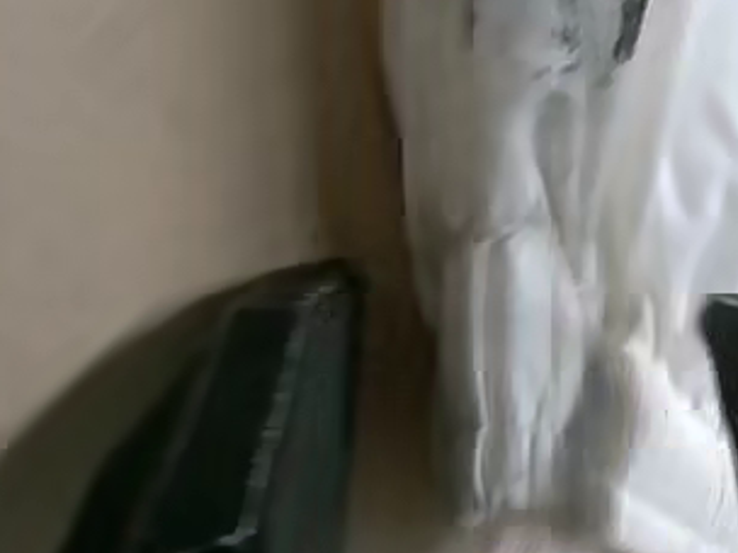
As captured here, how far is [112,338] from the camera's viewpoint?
8.5cm

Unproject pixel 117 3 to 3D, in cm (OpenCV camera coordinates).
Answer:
(-2.1, -2.3, 8.3)

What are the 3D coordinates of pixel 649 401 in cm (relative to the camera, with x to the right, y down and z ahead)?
(3.2, 1.4, 10.8)

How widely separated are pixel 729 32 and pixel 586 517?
0.226ft

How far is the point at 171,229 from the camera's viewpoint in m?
0.088

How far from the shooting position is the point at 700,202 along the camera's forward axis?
0.392ft

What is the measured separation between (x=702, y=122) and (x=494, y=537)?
0.058 metres

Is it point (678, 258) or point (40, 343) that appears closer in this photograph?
point (40, 343)

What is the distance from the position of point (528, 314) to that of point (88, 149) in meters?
0.043

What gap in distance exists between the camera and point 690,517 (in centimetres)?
11.9

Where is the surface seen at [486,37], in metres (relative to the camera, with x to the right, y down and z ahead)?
(0.011, -0.022, 0.088)

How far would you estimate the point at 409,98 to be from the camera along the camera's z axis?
0.094 metres

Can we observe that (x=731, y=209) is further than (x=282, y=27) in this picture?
Yes

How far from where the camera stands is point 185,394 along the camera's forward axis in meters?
0.078

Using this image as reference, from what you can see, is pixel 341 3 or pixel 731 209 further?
pixel 731 209

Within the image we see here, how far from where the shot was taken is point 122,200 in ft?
0.279

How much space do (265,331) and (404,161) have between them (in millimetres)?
26

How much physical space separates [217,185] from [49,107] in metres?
0.017

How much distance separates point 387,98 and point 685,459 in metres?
0.058

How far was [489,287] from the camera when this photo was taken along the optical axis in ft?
0.303

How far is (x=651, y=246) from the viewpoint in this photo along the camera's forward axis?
109 mm
